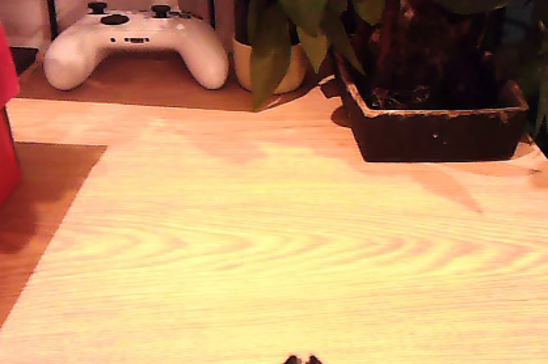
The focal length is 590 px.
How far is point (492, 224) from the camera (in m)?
0.382
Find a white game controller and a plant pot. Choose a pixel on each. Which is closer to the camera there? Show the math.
White game controller: at (104, 34), depth ≈ 52.4 cm
Plant pot: at (388, 134), depth ≈ 42.4 cm
Comparison: 42.4 < 52.4
Closer: plant pot
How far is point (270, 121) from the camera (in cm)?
48.9
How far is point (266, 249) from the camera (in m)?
0.357
